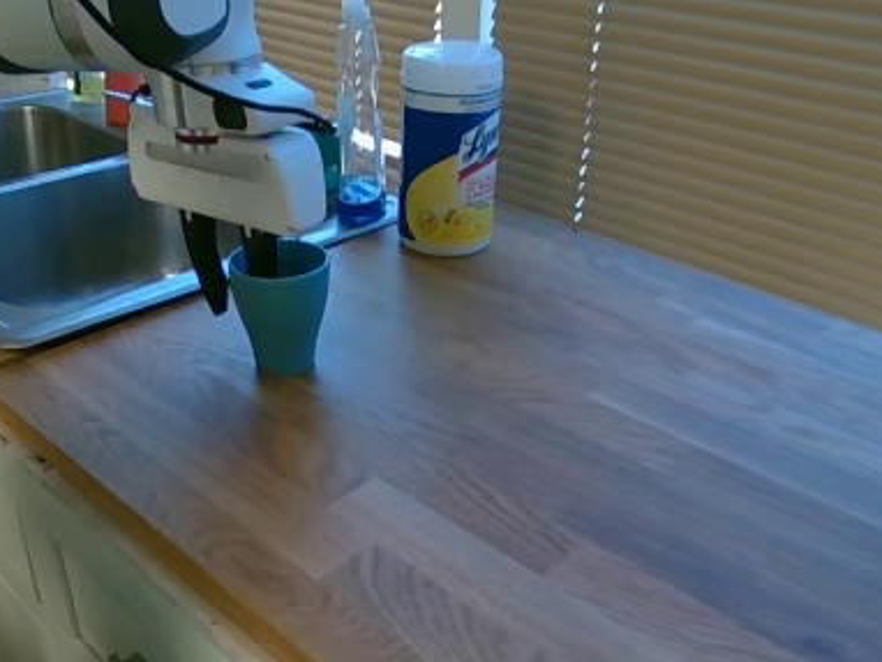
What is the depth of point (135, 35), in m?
0.562
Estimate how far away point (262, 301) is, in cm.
75.6
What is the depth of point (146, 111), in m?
0.745
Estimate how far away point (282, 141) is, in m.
0.658
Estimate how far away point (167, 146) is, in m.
0.743
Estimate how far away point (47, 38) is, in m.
0.583
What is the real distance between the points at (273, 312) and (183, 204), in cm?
11.6
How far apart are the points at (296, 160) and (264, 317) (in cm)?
15.3
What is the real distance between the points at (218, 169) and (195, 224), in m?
0.073
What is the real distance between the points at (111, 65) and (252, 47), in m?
0.120
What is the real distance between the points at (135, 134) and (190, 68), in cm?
12.7
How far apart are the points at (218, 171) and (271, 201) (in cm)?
5.9
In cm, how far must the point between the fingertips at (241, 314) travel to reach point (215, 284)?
3.5
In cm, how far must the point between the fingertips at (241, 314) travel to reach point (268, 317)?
3.6
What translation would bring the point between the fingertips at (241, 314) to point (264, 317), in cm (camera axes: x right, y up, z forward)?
2.4, -0.4, -2.9
